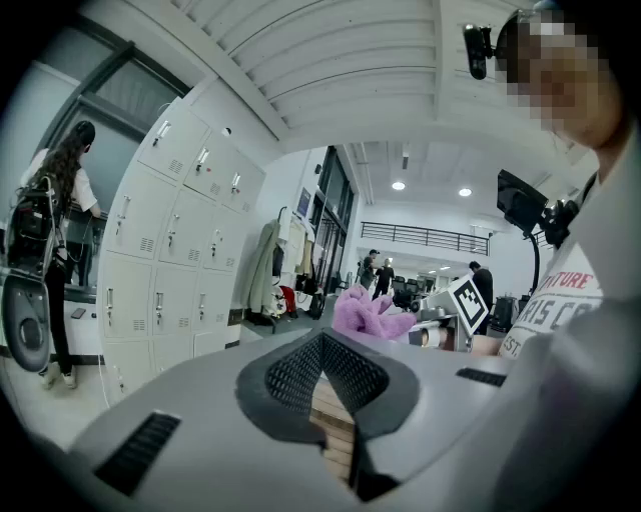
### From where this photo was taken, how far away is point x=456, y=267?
Roughly 538.2 cm from the viewpoint.

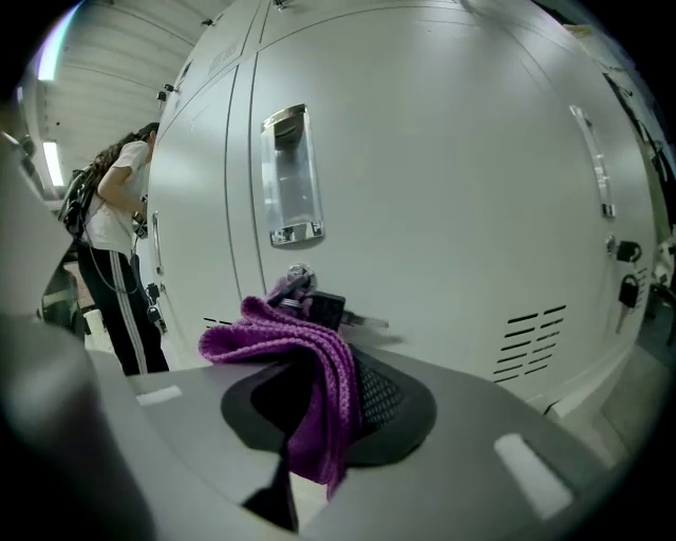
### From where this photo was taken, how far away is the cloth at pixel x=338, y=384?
Roughly 7.5 cm from the viewpoint.

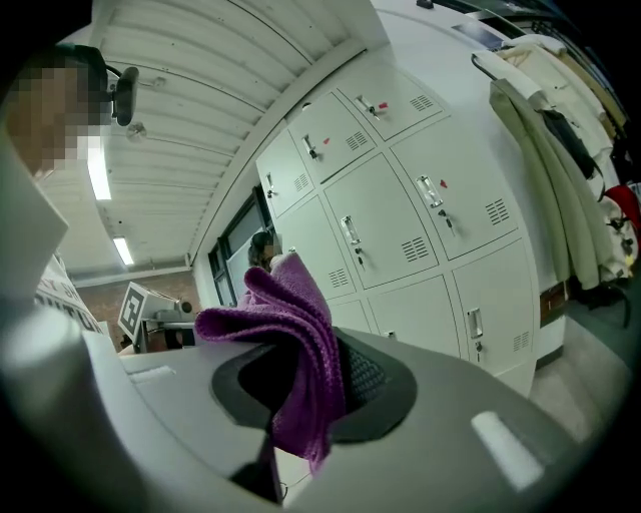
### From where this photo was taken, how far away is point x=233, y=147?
Roughly 157.8 cm from the viewpoint.

